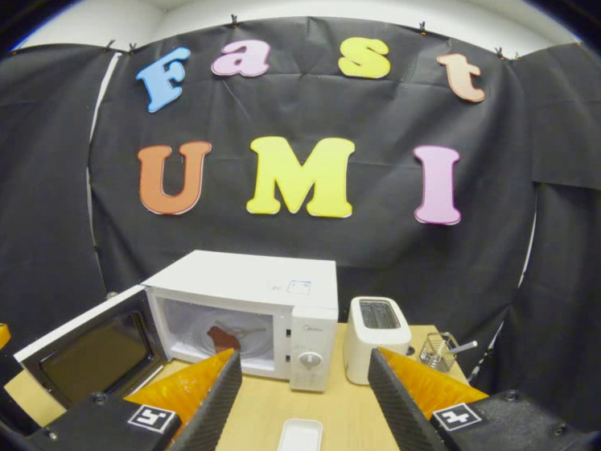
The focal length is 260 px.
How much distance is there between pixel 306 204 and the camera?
87.0 cm

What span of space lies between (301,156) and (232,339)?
680 millimetres

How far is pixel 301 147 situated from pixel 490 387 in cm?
150.0

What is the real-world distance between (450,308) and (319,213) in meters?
0.657

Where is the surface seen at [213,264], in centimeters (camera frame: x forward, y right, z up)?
(61.4, -21.9, -10.8)

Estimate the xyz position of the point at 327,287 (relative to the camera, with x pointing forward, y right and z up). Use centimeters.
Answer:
(51.2, 5.5, -14.4)

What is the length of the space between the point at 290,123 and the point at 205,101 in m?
0.353

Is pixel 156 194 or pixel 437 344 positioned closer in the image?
pixel 437 344

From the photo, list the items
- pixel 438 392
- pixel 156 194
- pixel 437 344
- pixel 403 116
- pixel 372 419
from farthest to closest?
pixel 156 194, pixel 403 116, pixel 437 344, pixel 372 419, pixel 438 392

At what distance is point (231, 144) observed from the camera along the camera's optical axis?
873 millimetres

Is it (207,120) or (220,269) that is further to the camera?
(207,120)

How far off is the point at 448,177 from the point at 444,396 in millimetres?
878

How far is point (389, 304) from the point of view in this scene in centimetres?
61.3

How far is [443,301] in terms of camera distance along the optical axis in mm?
828

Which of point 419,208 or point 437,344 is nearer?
point 437,344

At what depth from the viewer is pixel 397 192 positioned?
0.816m

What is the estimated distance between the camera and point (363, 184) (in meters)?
0.839

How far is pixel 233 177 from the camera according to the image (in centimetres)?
88.5

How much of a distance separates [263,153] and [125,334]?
2.466ft

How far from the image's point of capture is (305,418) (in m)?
0.370

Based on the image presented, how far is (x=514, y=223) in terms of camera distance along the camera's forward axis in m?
0.750

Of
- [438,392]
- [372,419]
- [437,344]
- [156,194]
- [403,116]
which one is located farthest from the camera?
[156,194]

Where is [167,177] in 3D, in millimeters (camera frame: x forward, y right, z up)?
(886, -505, 222)
